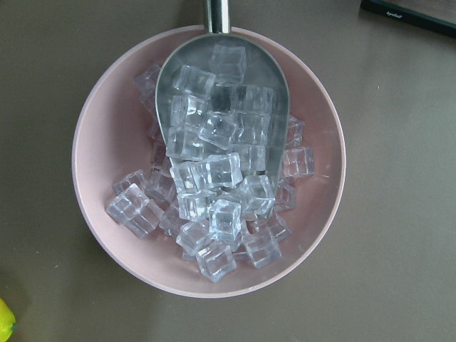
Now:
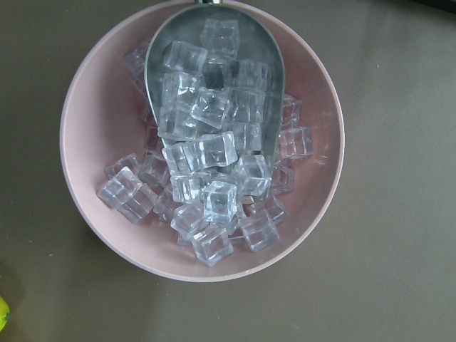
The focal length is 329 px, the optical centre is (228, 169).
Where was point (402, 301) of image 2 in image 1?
[400, 316]
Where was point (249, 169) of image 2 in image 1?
[253, 188]
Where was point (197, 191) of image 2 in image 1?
[203, 209]
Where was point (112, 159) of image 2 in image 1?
[120, 175]
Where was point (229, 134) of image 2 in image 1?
[234, 156]
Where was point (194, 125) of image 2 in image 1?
[201, 144]
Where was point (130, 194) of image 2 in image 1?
[138, 211]
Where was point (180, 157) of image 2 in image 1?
[187, 176]
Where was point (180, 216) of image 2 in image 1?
[185, 233]
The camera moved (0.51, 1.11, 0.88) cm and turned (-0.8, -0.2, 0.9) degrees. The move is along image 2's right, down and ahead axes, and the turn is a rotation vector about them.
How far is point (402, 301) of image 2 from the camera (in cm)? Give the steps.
Same point in image 1: (400, 316)
Lens distortion: small
With the camera's turn undone = (400, 316) rotated by (0.8, 0.2, -0.9) degrees = (403, 308)
Shift in y = 308 − 301 = 7 px, too small to triangulate
Estimated depth ≈ 33.8 cm
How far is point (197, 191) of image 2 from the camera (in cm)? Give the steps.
Same point in image 1: (203, 209)
Lens distortion: small
With the camera's turn undone = (203, 209) rotated by (0.8, 0.2, -0.9) degrees = (205, 205)
Shift in y = 205 − 191 = 14 px
Pixels from centre = 205 − 169 = 36 px
Depth = (focal length × move down − pixels from centre × move ahead) / shift = (329 × 1.11 − 36 × 0.88) / 14 = (365.19 − 31.68) / 14 = 333.51 / 14 = 23.8 cm
